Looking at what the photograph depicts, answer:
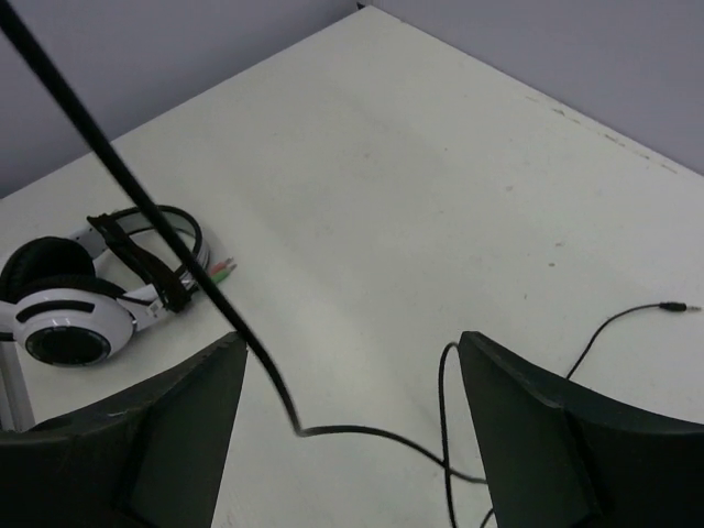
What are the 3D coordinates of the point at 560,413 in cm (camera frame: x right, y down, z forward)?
(3.6, 2.6, 7.5)

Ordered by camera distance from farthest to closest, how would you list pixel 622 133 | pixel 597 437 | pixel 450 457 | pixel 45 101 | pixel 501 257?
pixel 45 101 → pixel 622 133 → pixel 501 257 → pixel 450 457 → pixel 597 437

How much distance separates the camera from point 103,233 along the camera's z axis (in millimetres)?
453

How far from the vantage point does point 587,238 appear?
0.437 meters

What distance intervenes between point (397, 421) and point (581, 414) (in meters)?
0.310

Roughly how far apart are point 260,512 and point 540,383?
12.65 inches

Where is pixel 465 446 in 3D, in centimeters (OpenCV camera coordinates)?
(8.7, 14.4, 34.7)

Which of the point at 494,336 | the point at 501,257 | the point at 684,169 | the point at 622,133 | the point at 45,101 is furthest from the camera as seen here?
the point at 45,101

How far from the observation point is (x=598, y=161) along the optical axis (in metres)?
0.491

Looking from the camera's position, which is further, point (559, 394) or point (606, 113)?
point (606, 113)

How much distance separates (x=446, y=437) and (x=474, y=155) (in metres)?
0.330

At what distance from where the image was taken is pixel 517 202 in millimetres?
474

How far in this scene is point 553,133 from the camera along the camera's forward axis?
52.5 cm

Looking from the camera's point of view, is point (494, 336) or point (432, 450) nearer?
point (432, 450)

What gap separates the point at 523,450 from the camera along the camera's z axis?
0.301 ft

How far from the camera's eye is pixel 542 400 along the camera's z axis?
0.083m

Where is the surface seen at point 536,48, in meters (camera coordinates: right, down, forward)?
(0.225, -0.275, 0.539)

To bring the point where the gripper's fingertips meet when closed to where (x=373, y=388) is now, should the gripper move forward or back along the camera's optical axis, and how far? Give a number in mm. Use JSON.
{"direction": "forward", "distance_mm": 234}

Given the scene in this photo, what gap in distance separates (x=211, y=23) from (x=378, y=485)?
0.682 meters

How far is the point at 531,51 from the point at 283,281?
1.404ft

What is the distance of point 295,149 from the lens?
573 mm

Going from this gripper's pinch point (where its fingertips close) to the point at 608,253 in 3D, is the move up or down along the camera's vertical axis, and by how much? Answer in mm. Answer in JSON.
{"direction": "up", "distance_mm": 37}

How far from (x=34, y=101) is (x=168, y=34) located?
20.7 cm

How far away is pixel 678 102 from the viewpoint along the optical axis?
0.440 meters

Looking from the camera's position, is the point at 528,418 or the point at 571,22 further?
the point at 571,22

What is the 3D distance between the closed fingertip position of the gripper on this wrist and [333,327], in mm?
276

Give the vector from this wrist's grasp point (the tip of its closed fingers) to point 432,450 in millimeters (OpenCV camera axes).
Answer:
(63, 125, 200)
